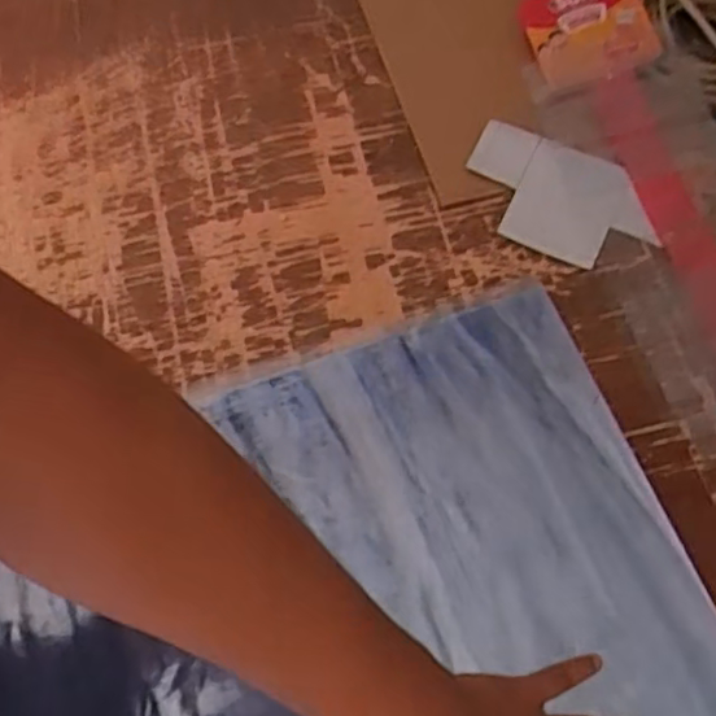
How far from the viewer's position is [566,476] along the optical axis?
20.63 inches

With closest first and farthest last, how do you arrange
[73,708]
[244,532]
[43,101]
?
1. [244,532]
2. [73,708]
3. [43,101]

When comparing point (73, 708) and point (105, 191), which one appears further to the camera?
point (105, 191)

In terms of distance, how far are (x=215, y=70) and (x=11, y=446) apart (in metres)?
0.553

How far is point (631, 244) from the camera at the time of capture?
2.060ft

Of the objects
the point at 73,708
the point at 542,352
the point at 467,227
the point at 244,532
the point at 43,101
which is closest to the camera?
the point at 244,532

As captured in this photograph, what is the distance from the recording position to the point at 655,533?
515mm

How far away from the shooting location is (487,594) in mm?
489

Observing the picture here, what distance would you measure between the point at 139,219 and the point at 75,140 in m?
0.111

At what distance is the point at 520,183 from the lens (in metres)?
0.650

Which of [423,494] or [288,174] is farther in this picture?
[288,174]

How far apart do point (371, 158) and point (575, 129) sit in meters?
0.174

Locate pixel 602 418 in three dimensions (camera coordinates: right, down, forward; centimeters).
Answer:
(17.3, 4.3, 55.1)

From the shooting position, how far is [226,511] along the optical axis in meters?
0.280

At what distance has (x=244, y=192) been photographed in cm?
65.4

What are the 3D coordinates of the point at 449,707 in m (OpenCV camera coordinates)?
(0.042, 0.159, 0.345)

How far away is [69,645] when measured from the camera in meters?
0.484

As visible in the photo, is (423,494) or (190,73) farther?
(190,73)

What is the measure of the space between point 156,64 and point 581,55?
0.393 m

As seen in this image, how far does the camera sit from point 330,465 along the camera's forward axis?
1.735ft

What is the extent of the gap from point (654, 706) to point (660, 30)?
552mm

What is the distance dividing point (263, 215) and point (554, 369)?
0.265 metres

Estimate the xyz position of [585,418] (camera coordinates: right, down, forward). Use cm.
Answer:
(16.1, 4.3, 54.8)
